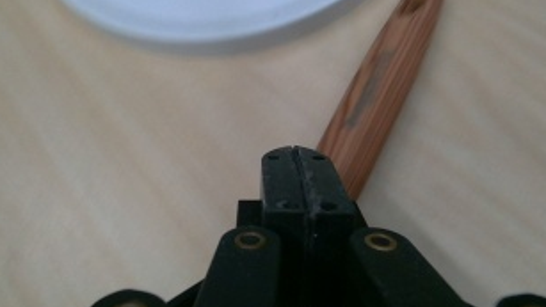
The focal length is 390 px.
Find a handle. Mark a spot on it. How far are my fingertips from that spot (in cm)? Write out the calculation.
Where the fingertips would meet: pixel (284, 171), depth ≈ 11.2 cm
Handle: pixel (358, 130), depth ≈ 14.2 cm
Forward = object depth - fingertip depth = 14.2 - 11.2 = 3.0 cm
Right of the fingertips ≈ 3.0 cm
Down from the fingertips ≈ -1.3 cm
Total distance = √(forward² + right² + down²) = √(3.0² + 3.0² + (-1.3)²) = 4.4 cm
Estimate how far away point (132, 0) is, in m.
0.183
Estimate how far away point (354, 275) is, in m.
0.068
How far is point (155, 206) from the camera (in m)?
0.155
